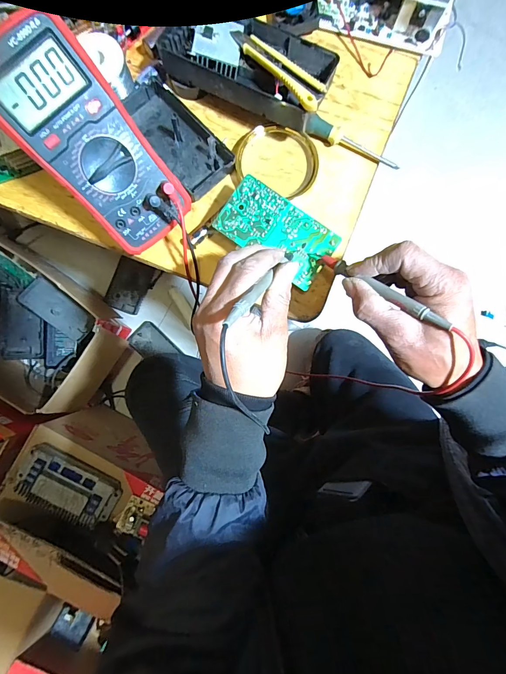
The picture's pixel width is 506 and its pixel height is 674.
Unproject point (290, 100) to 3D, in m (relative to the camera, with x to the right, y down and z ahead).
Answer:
(0.036, -0.229, 0.328)

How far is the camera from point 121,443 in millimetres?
710

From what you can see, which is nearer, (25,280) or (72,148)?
(72,148)

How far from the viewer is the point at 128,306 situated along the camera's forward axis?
90.7cm

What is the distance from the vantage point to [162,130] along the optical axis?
0.376 meters

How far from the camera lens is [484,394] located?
26.7 centimetres

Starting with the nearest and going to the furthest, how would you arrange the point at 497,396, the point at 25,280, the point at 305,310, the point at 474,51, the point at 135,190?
the point at 497,396, the point at 135,190, the point at 305,310, the point at 25,280, the point at 474,51

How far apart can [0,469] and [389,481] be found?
26.54 inches

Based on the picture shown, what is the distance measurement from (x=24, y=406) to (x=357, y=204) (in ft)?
2.543

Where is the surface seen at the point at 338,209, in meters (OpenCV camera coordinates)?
(0.094, -0.141, 0.376)

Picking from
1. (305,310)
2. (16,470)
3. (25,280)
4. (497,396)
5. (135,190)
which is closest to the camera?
(497,396)

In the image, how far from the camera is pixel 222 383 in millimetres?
268

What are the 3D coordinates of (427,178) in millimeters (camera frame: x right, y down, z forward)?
(498, -452, 969)

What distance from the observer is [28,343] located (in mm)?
776

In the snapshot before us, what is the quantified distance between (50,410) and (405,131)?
1155 mm

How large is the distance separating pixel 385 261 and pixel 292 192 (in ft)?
0.526

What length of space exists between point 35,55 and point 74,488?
0.590 metres

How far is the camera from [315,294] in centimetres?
37.1

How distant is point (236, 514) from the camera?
263 mm

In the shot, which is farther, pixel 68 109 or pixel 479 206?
pixel 479 206

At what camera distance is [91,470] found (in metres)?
0.601

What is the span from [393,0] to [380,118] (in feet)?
0.391

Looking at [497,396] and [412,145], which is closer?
[497,396]
